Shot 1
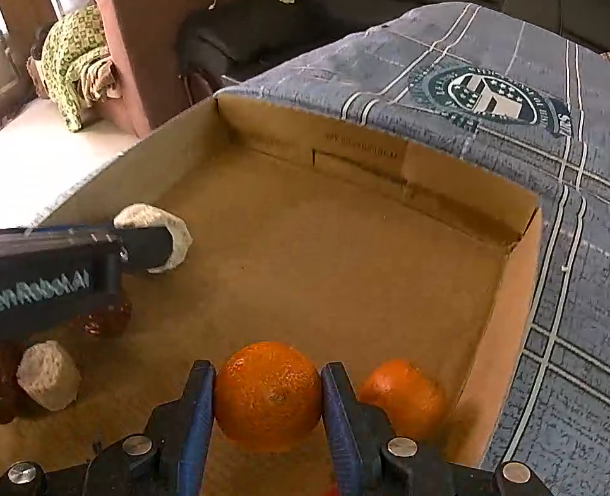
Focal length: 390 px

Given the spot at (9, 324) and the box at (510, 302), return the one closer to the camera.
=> The spot at (9, 324).
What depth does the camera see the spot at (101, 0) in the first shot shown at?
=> 0.99 m.
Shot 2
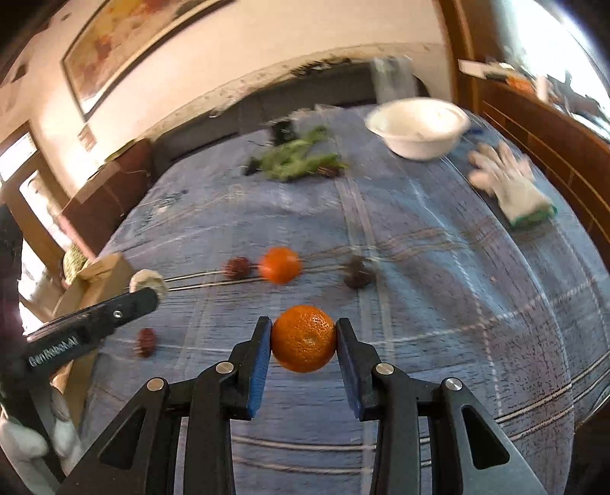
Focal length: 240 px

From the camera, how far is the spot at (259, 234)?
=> 0.25 m.
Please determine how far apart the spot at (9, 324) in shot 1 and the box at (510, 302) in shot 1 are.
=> 0.16 m.
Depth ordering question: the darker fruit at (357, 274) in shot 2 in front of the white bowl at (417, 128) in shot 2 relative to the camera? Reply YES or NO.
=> YES.
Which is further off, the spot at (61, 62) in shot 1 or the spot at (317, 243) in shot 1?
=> The spot at (61, 62) in shot 1.
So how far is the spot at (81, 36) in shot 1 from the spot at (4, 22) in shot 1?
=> 1.34 m.
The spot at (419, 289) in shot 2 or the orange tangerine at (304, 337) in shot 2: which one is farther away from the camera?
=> The spot at (419, 289) in shot 2.
